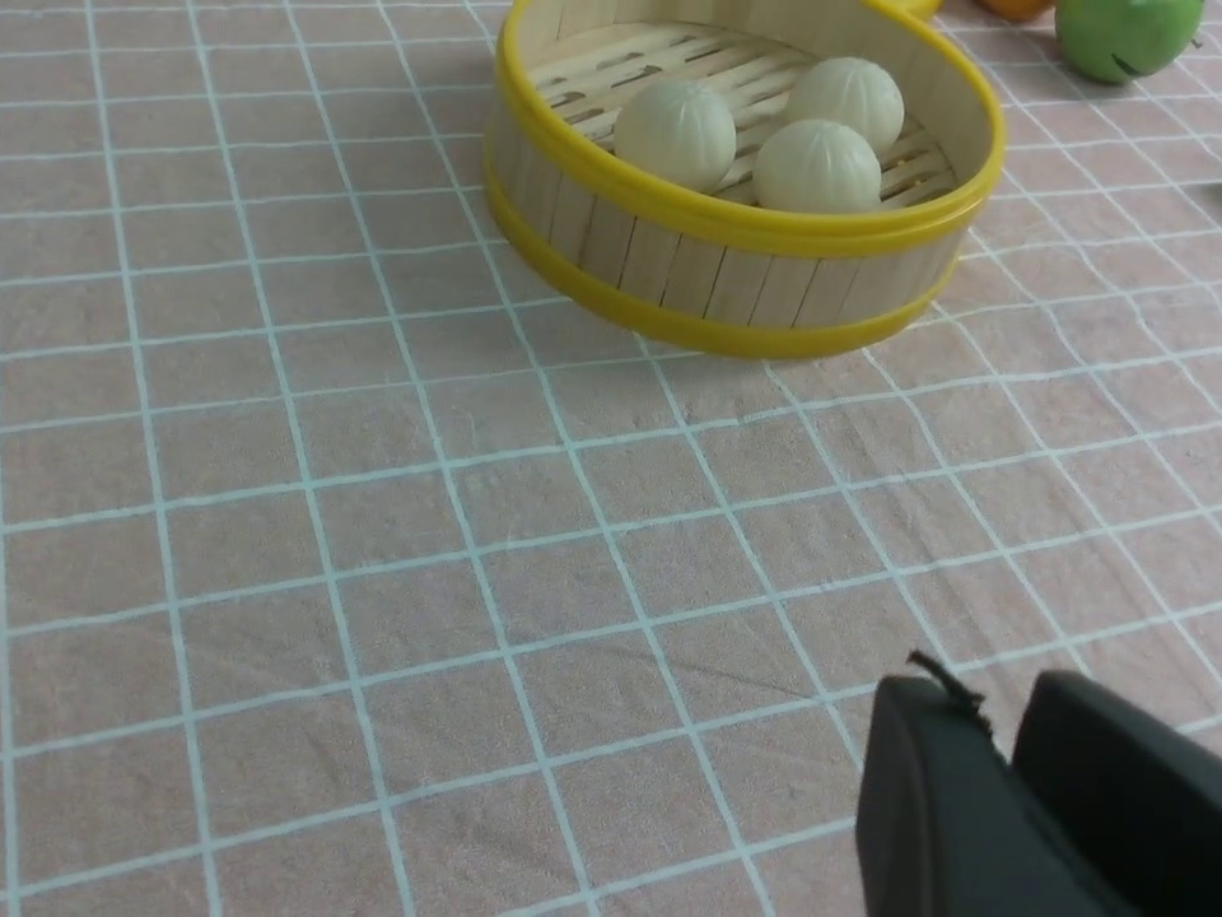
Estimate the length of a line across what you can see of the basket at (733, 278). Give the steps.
Real size ~ 21.5 cm
Opposite edges: (485, 178), (997, 178)
Size in the image = 997 - 485 = 512 px
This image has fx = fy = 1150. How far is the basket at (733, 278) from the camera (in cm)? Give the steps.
Distance from the camera = focal length * real size / size in the image = 1150 * 21.5 / 512 = 48.3 cm
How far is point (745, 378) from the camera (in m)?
0.481
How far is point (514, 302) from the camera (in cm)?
48.8
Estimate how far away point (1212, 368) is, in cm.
54.1
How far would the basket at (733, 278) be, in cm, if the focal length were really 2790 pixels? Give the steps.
Distance from the camera = focal length * real size / size in the image = 2790 * 21.5 / 512 = 117.2 cm
